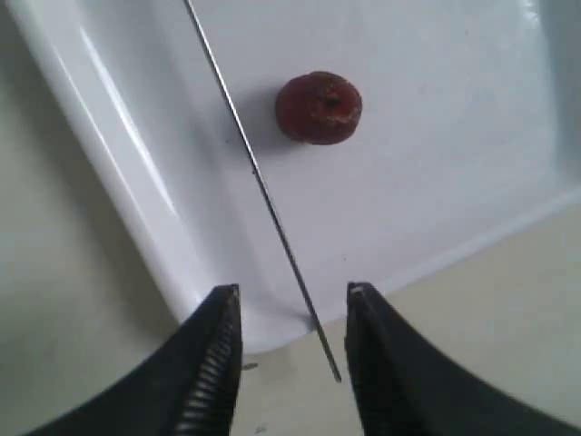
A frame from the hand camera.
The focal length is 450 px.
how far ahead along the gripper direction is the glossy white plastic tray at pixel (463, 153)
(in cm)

around 8cm

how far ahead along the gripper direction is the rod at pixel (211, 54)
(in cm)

around 6cm

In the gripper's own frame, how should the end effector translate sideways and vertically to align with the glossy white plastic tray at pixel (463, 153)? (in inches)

3in to the right, 1in up

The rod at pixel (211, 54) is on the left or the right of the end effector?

left

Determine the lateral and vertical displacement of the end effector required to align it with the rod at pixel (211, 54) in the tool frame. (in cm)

3cm to the left, 6cm up

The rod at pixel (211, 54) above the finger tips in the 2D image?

yes

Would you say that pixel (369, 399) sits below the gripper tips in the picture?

yes

